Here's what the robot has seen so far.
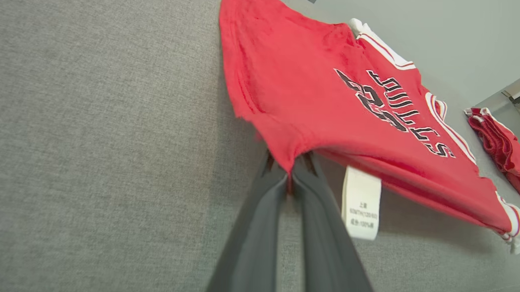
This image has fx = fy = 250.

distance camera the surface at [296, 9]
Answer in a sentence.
The distance between the camera and the surface at [296, 9] comes out to 36.0cm.

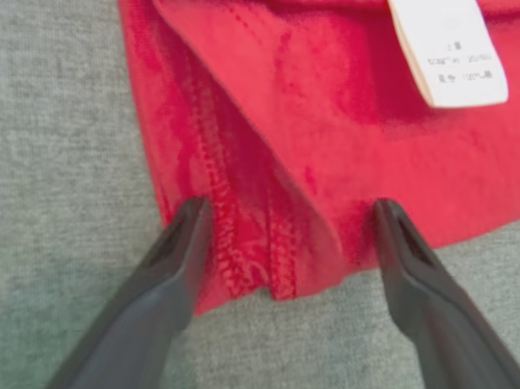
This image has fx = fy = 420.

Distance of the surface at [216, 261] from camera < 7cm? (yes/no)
no

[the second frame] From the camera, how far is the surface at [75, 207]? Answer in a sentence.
The camera sees the surface at [75, 207] at a depth of 8.8cm.

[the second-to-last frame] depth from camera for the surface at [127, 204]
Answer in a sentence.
The surface at [127, 204] is at a depth of 16.0cm.

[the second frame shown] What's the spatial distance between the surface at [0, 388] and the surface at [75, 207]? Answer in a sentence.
Measured point to point, the surface at [0, 388] and the surface at [75, 207] are 3.8cm apart.

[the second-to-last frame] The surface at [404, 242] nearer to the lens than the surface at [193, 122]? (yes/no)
no

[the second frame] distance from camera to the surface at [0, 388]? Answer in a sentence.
The camera is separated from the surface at [0, 388] by 8.2cm.

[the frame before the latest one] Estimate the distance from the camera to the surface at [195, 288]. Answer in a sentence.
The depth of the surface at [195, 288] is 16.3cm.

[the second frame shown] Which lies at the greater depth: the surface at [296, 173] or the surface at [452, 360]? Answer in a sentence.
Depth comparison of the surface at [296, 173] and the surface at [452, 360]: the farther is the surface at [296, 173].

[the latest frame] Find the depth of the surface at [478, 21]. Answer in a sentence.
The camera sees the surface at [478, 21] at a depth of 10.3cm.

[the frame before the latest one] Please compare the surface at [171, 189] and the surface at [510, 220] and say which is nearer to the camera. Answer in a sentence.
In the depth comparison of the surface at [171, 189] and the surface at [510, 220], the closer one is the surface at [171, 189].

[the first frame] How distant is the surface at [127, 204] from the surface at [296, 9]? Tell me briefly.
Straight-line distance, the surface at [296, 9] to the surface at [127, 204]: 34.8cm.

